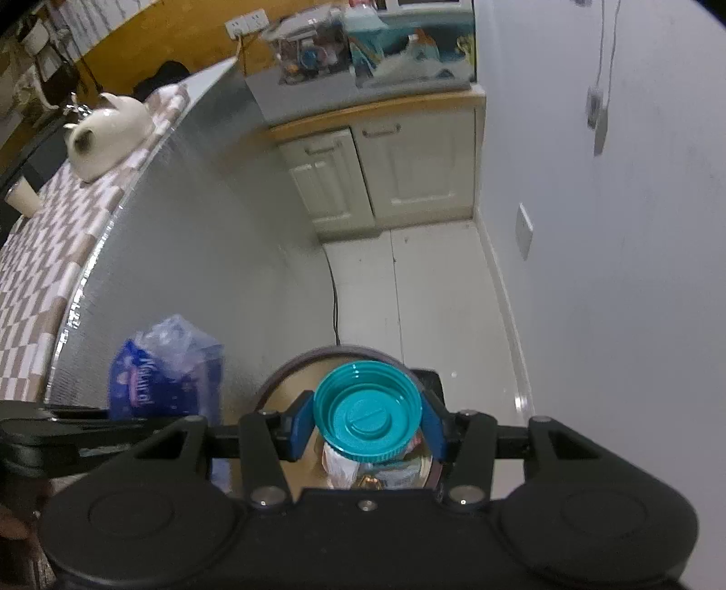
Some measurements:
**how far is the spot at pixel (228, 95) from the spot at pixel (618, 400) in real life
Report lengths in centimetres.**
84.7 centimetres

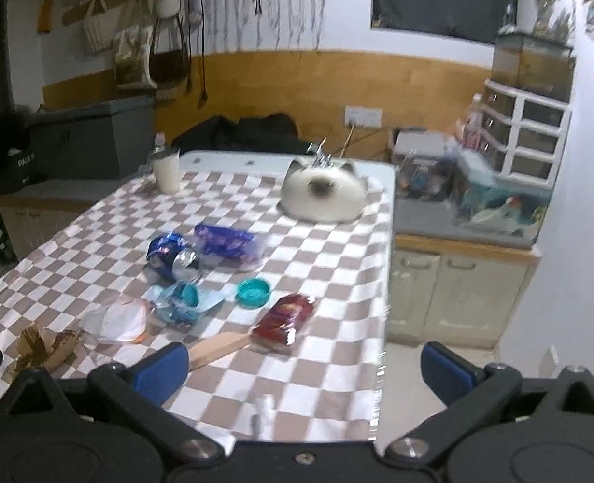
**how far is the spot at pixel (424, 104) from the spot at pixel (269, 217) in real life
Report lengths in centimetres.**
109.1 centimetres

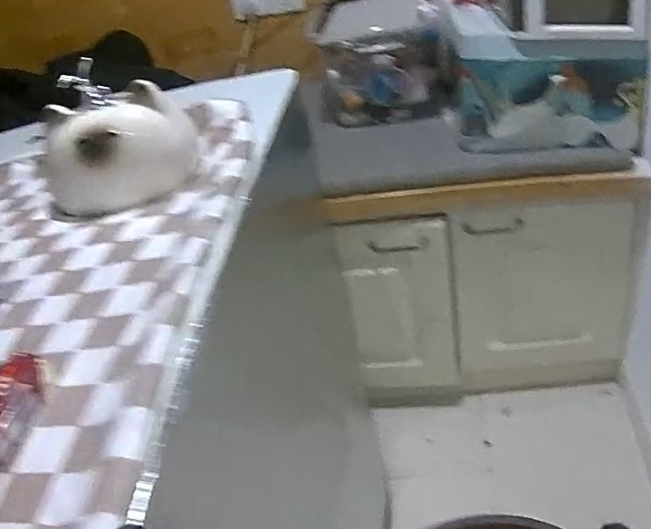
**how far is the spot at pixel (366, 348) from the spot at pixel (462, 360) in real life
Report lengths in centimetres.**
19.6 centimetres

